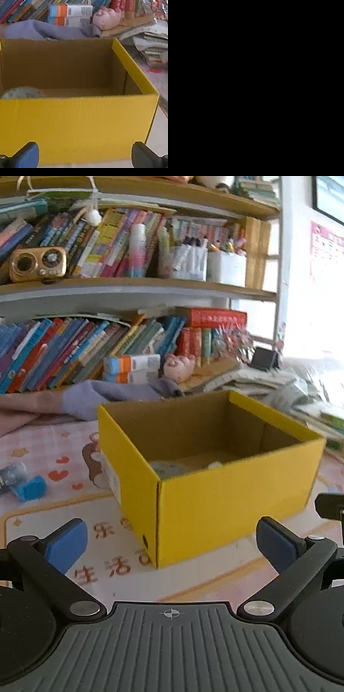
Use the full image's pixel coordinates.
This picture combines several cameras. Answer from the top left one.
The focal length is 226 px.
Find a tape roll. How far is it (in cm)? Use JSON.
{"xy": [22, 92], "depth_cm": 41.0}
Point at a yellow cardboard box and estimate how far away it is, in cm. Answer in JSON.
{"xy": [61, 124], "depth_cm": 27.7}
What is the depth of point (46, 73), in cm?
46.8
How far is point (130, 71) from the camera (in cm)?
35.8
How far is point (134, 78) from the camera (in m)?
0.343
